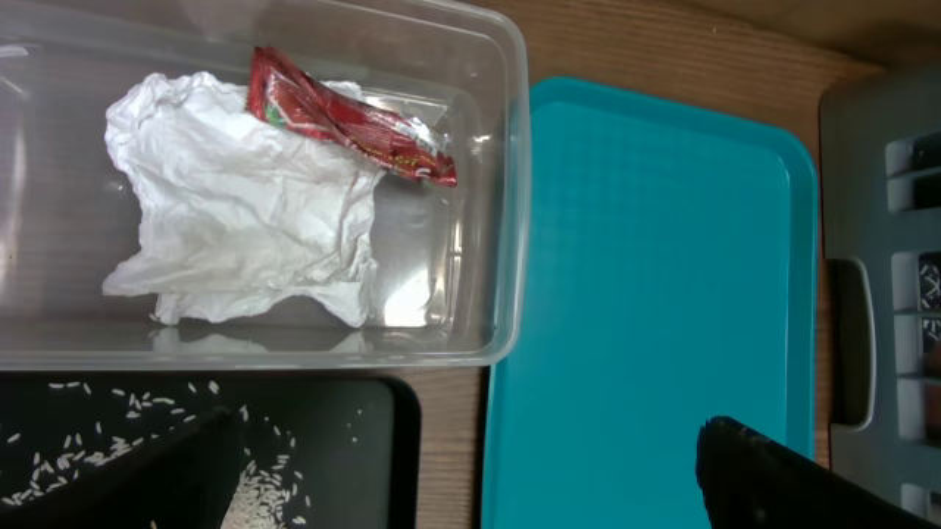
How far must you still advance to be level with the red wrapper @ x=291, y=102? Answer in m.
0.225 m

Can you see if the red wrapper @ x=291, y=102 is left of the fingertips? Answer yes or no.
yes

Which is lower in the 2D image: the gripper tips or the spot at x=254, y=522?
the spot at x=254, y=522

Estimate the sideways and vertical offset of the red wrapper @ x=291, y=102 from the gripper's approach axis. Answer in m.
left: 0.107 m, up: 0.036 m

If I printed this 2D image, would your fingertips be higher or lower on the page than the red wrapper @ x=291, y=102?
lower

